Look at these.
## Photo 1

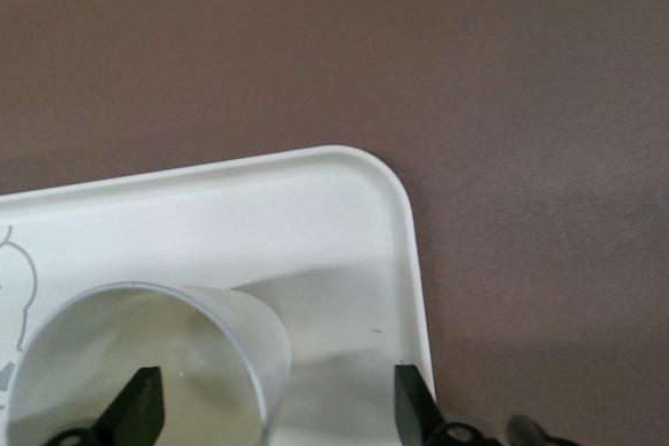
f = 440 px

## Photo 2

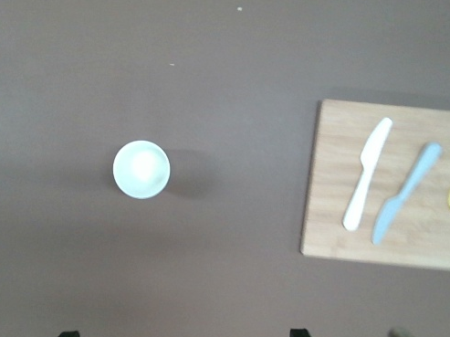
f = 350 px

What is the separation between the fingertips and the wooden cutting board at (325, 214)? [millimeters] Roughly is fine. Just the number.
426

